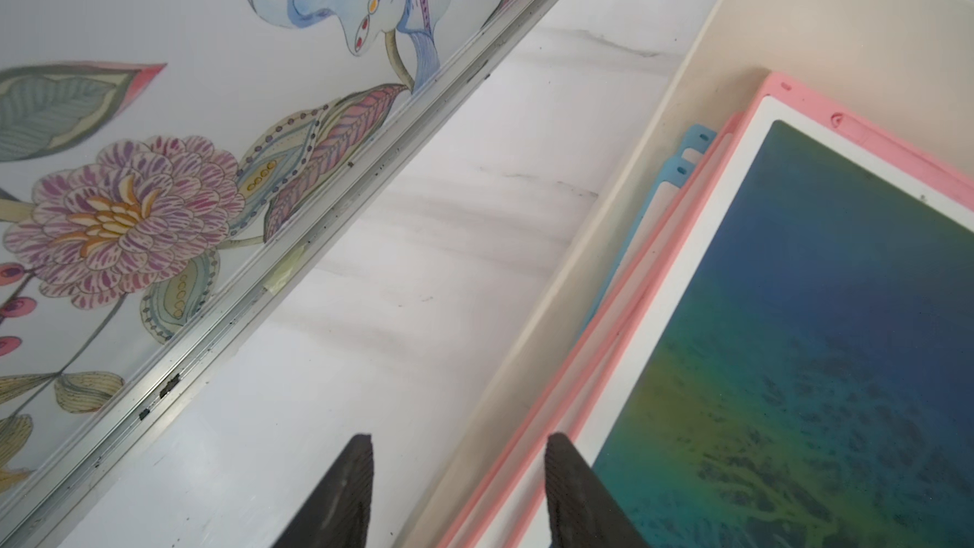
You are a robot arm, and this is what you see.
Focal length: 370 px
how much further does the gripper need to advance to be level with the top writing tablet at pixel 822,354
Answer in meters. Roughly is fine. Return JSON.
Answer: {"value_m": 0.04}
what sideways move puts the gripper in line with the top writing tablet at pixel 822,354 (meters)? Roughly is fine. Return JSON. Use signs: + is right.
Answer: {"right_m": 0.13}
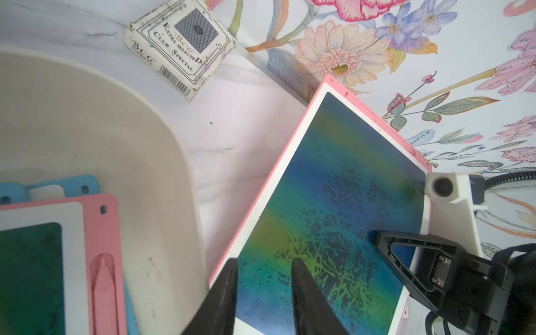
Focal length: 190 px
how much further does the gripper need to advance to be level with the pink-framed tablet at pixel 334,203
Answer in meters. Roughly is fine. Return JSON.
Answer: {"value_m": 0.09}
what sideways move puts the gripper in line with the white card pack at pixel 179,46 (meters)? Roughly is fine. Return JSON. Positive means right.
Answer: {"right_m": -0.08}
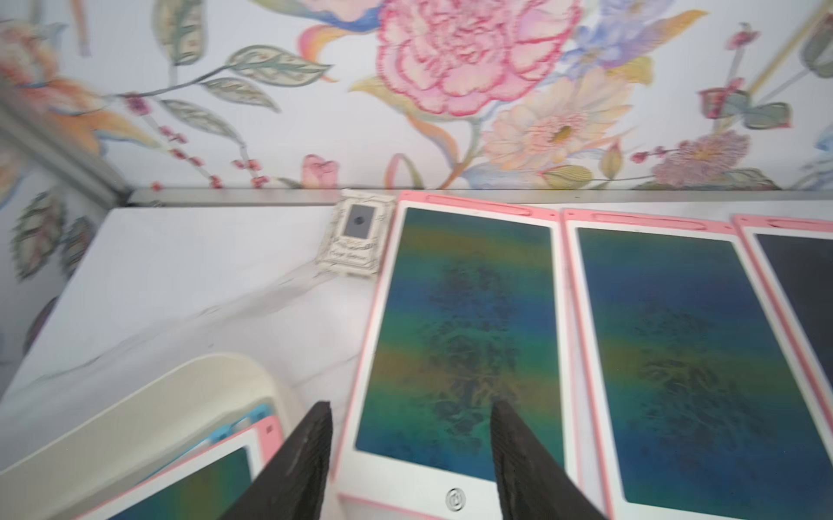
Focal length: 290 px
how much further does the gripper need to advance to be level with the card at pixel 356,239
Answer in meters. Roughly is fine. Return JSON.
Answer: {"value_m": 0.22}
what sideways move puts the gripper in line with the card at pixel 356,239 (meters)? Roughly is fine. Return JSON. Use signs: + is right.
Answer: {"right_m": -0.06}
